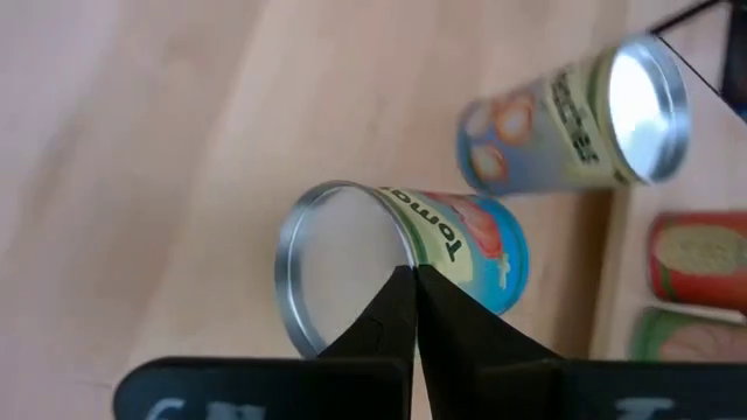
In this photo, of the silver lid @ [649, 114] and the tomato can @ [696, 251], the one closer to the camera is the silver lid.
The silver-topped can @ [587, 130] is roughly fifty-nine millimetres across.
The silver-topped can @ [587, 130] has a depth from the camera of one hundred sixty-four millimetres.
